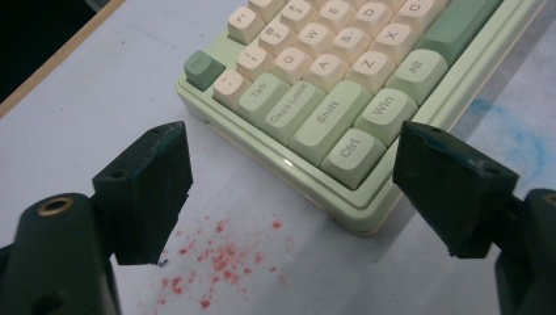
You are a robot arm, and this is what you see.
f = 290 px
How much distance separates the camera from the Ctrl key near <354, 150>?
Approximately 11.3 cm.
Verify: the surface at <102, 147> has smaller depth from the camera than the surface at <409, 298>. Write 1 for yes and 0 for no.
0
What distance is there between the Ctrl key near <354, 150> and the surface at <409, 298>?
Approximately 6.1 cm.
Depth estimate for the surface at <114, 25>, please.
Approximately 31.7 cm.
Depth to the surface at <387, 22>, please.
Approximately 14.2 cm.
